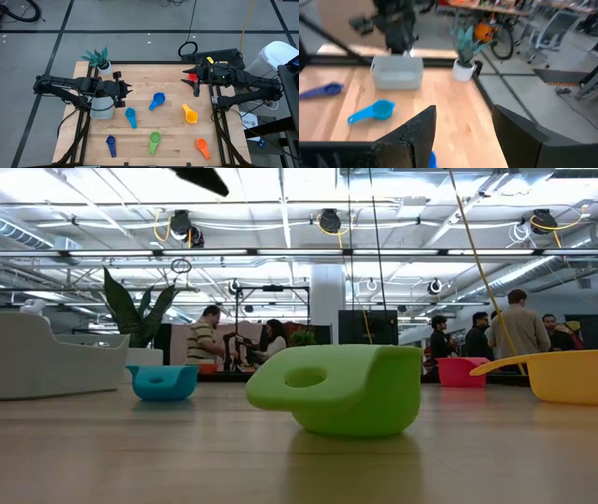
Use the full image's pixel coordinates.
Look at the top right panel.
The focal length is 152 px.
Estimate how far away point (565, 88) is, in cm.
252.3
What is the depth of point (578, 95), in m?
2.401
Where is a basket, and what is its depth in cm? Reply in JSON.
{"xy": [396, 72], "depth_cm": 66.1}
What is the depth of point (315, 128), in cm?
42.7
